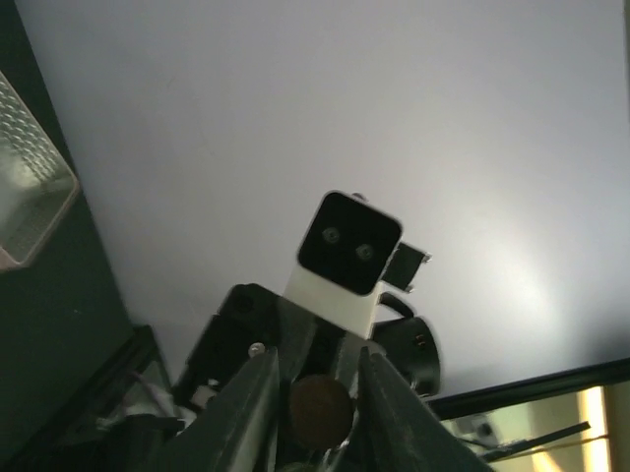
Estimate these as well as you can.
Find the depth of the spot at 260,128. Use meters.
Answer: 0.658m.
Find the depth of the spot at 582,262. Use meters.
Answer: 0.716m.
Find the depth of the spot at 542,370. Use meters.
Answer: 0.765m.
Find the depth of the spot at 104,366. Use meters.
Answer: 0.575m.
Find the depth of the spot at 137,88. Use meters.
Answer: 0.639m.
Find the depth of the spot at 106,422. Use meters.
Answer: 0.538m.
